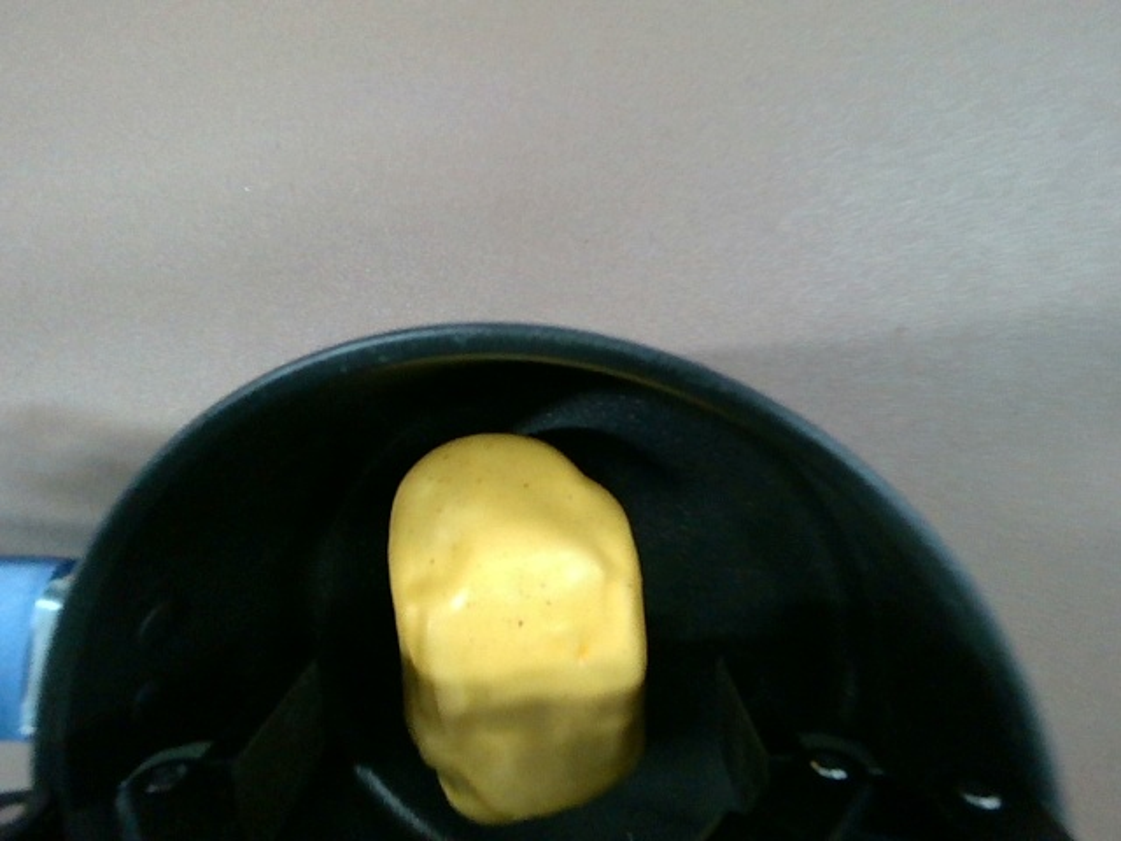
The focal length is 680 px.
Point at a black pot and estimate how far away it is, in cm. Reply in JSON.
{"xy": [827, 656], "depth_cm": 17.0}
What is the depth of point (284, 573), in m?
0.174
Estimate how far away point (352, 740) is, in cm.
19.3
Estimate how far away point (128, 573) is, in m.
0.119
